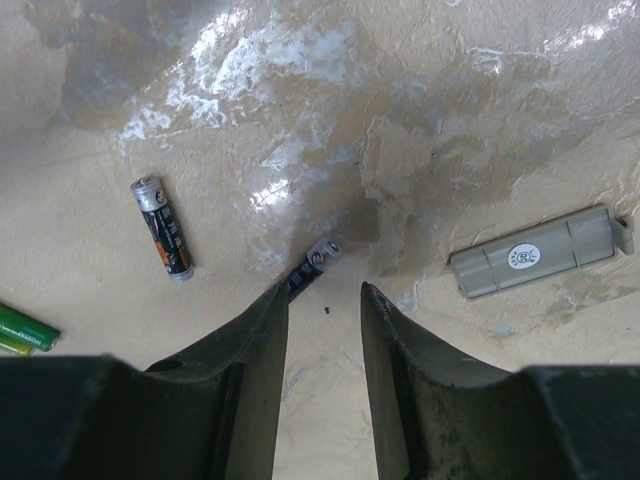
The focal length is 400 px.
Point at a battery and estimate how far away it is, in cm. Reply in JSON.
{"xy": [147, 190], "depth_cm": 13.7}
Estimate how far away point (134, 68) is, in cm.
12.3
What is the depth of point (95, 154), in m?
0.141
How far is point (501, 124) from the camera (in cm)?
12.3
